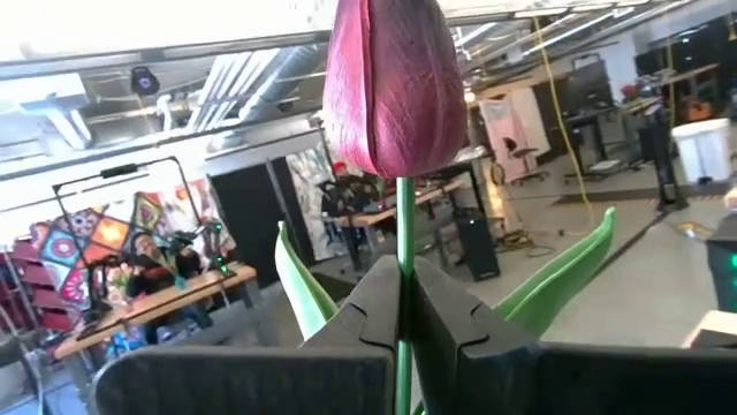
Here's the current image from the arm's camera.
Give me the range from the camera to the spot at pixel column 624, row 318. Measure in m. Just the number.
Answer:
2.26
Which of the dark maroon tulip at column 392, row 80 or the spot at pixel column 51, row 238 is the shorter distance from the camera?
Answer:
dark maroon tulip at column 392, row 80
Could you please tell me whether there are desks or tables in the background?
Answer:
Yes, there are
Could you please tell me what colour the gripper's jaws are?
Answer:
Black or dark grey
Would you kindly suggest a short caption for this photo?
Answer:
Robot gripper holding a flower in a workshop
camera to the spot at pixel column 538, row 181 distance pls
Measure in m. Just the number.
Answer:
6.01
From the camera's point of view, is the spot at pixel column 356, row 96 more than 0.04 m away? Return a boolean.
Answer:
True
